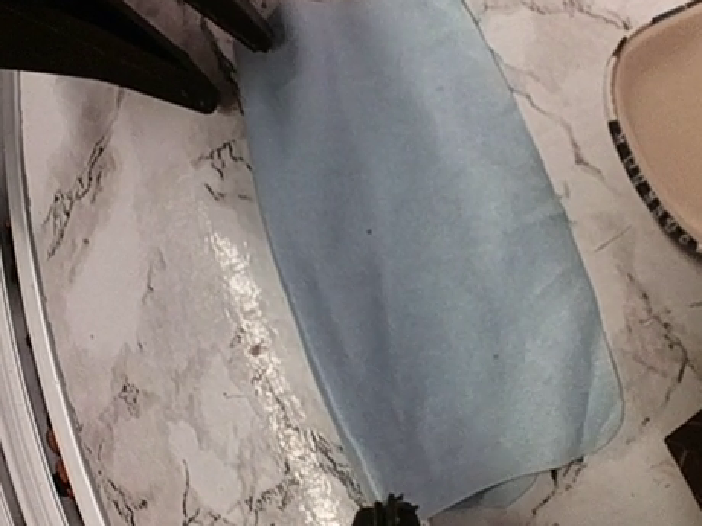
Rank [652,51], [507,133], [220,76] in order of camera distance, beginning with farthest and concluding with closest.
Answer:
[220,76] > [507,133] > [652,51]

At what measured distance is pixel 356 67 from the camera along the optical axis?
137 mm

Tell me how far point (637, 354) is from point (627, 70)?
6.7cm

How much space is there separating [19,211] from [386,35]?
0.448 feet

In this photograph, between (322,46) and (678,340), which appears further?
(322,46)

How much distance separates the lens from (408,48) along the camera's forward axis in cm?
13.5

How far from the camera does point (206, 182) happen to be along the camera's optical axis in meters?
0.144

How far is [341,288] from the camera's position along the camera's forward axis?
0.421 ft

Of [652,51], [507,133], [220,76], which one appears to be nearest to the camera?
[652,51]

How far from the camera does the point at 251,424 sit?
130 mm

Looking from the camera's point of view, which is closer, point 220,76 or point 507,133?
point 507,133

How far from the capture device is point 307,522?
4.82 inches

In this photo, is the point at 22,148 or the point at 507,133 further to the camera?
the point at 22,148

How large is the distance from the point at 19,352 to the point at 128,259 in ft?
0.186

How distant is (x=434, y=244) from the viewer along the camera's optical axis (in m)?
0.125

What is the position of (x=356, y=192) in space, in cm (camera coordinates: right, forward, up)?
(0.1, 13.1, 1.8)

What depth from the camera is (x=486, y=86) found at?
0.130m

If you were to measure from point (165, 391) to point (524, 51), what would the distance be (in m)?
0.136

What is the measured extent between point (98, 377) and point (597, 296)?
0.139m

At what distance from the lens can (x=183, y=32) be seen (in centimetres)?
15.6

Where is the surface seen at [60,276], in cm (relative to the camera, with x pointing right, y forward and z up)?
(-9.3, 15.1, -0.4)

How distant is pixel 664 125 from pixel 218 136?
11.7 centimetres

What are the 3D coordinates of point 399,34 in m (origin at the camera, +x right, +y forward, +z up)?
(0.013, 0.137, 0.064)
